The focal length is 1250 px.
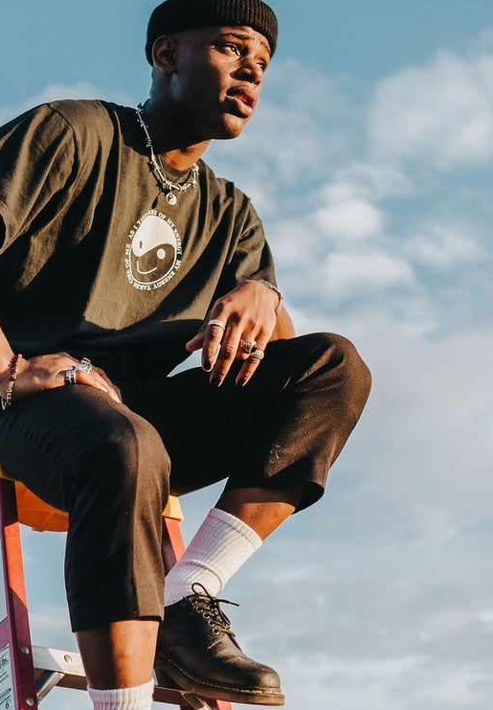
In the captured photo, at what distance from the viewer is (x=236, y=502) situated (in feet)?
10.3

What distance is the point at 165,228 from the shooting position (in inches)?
140

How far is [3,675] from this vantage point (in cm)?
286

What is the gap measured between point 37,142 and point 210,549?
1.12 metres

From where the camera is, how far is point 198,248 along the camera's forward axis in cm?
367

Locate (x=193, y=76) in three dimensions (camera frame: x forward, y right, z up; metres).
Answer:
(3.51, -0.15, 0.78)

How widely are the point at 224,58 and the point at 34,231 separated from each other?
0.72m

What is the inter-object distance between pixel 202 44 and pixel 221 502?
50.5 inches

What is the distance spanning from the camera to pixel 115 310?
3.38m

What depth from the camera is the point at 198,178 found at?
146 inches

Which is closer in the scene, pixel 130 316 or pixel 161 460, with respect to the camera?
pixel 161 460

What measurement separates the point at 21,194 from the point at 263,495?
96 centimetres

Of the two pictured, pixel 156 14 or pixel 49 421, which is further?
pixel 156 14

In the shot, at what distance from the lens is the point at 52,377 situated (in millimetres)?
2898

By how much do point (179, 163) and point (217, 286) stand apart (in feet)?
1.22

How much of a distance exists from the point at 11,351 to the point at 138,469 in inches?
21.0

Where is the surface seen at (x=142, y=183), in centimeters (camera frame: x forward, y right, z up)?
(350, -29, 48)

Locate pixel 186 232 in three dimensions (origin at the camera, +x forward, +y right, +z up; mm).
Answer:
(3632, -176, 356)

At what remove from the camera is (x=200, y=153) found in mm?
3694

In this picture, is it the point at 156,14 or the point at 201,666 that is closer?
the point at 201,666

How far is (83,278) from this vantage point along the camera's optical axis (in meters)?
3.35
